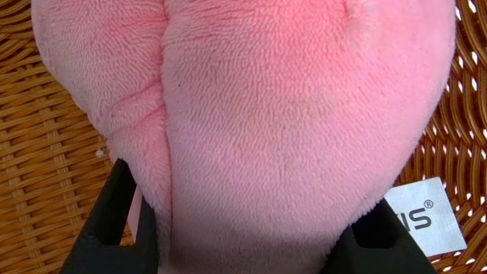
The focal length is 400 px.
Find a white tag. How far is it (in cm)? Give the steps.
Location: (417, 199)
Edge pixels: (411, 183), (438, 254)
Apparent size = sqrt((438 - 411)**2 + (254 - 183)**2) = 76 px
Physical size ~ 2.8 cm
Depth = focal length * physical size / apparent size = 400 * 2.8 / 76 = 14.7 cm
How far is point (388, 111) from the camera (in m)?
0.072
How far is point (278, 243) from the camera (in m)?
0.080
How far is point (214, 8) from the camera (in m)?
0.072
